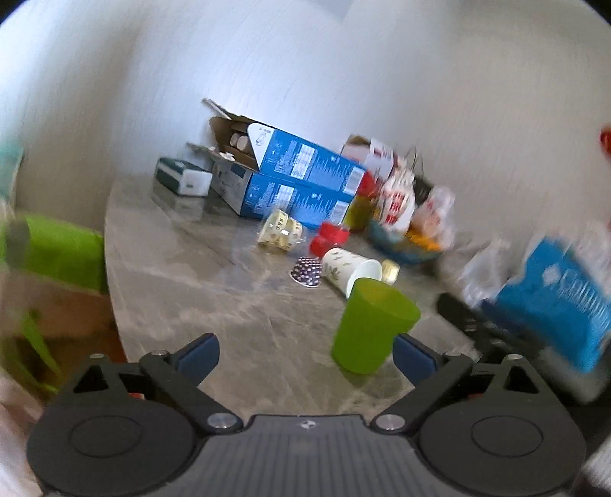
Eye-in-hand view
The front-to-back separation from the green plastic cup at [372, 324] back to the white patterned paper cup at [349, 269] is 16 centimetres.
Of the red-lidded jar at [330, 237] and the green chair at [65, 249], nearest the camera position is the green chair.
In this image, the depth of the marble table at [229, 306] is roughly 31 centimetres.
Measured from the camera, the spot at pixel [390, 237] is 71 centimetres away.
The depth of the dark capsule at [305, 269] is 42 centimetres.
